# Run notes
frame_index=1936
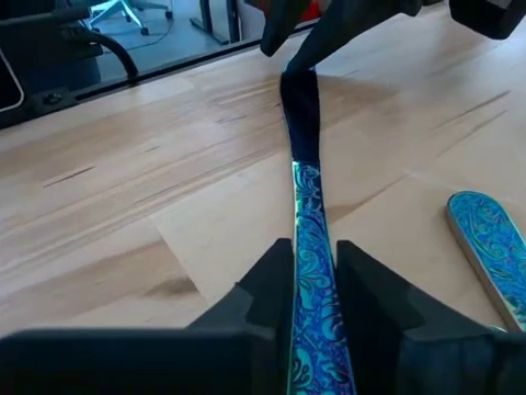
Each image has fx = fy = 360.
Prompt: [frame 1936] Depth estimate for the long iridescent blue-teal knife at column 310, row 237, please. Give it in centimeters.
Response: 11.0cm.

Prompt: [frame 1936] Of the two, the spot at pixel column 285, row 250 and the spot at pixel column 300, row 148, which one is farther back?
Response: The spot at pixel column 300, row 148.

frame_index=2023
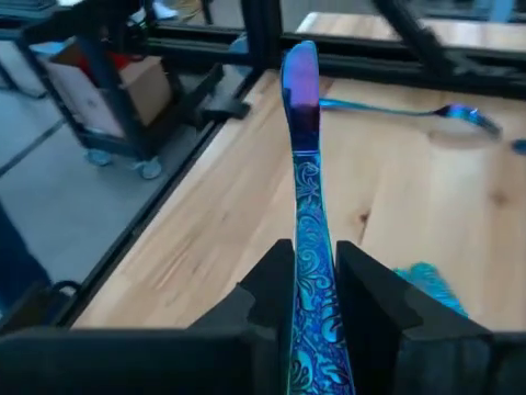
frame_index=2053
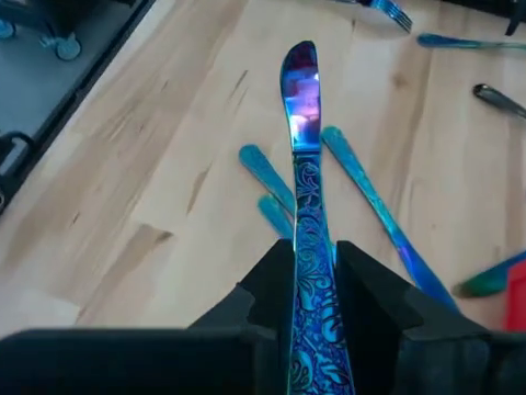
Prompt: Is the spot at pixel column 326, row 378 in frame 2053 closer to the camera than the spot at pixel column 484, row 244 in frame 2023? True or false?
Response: True.

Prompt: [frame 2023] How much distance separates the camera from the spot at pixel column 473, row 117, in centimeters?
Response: 34.9cm.

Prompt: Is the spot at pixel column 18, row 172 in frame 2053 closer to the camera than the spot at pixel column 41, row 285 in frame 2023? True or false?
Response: False.

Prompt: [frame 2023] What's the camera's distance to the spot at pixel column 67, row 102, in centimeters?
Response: 176.7cm.

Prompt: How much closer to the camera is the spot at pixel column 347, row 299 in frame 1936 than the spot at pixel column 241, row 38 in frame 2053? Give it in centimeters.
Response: 30.1cm.

